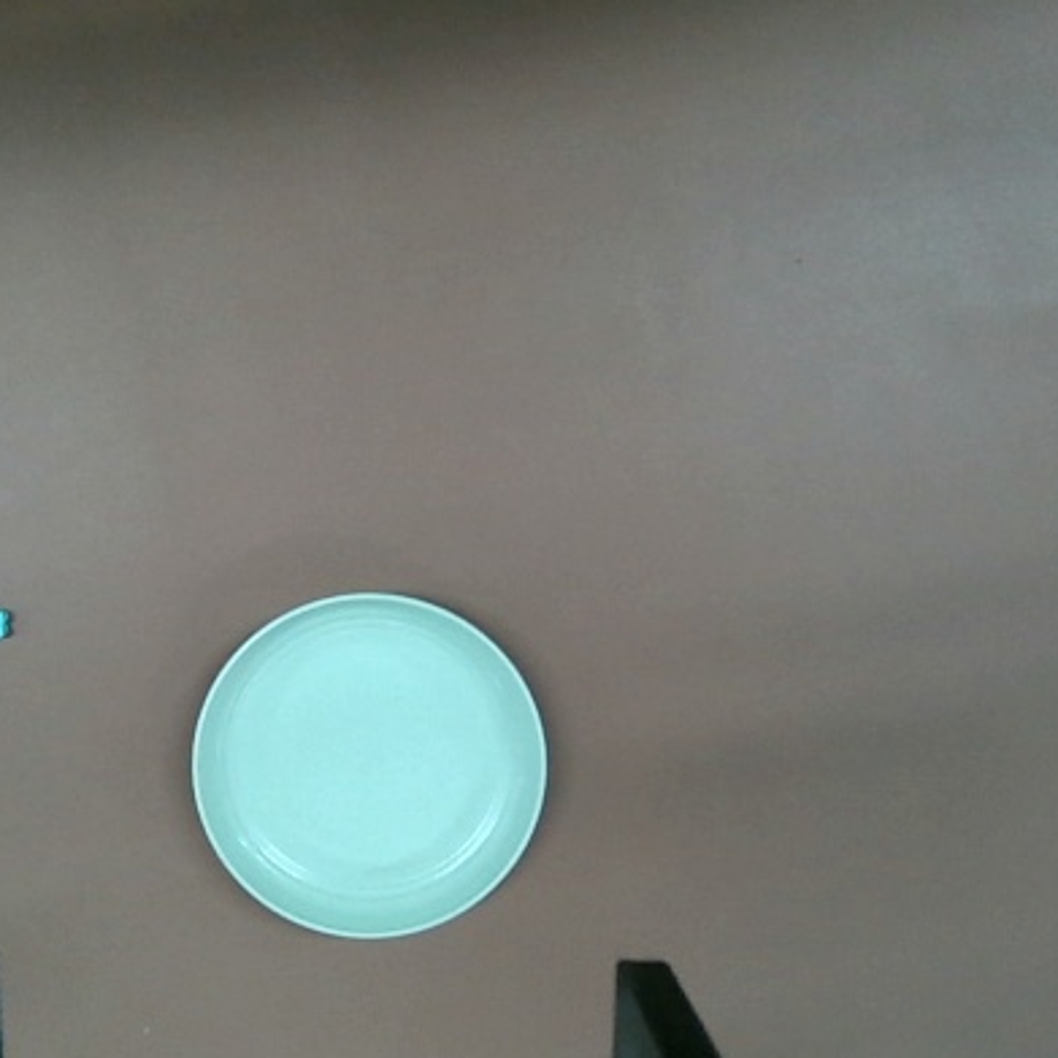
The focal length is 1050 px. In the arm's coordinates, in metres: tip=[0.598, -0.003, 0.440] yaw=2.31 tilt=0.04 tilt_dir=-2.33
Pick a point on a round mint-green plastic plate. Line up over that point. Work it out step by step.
Round mint-green plastic plate: at (369, 748)
Where the gripper would land: (361, 649)
Error right in the image ≈ 0.003 m
Error up in the image ≈ -0.058 m
Image right, in the arm's axes = (cos(yaw), sin(yaw)) = (cos(2.31), sin(2.31)) = (-0.674, 0.739)
Image up, in the arm's axes = (-sin(yaw), cos(yaw)) = (-0.739, -0.674)
Move = error right · image right + error up · image up = 0.003 · (-0.674, 0.739) + (-0.058) · (-0.739, -0.674) = (0.041, 0.041) m
Goal = tip + move = (0.598, -0.003) + (0.041, 0.041) = (0.639, 0.038) m
Length of the move = √(0.041² + 0.041²) = 0.058 m
Lined up before moving (within 0.02 m)? 0.058 ≥ 0.02, so no
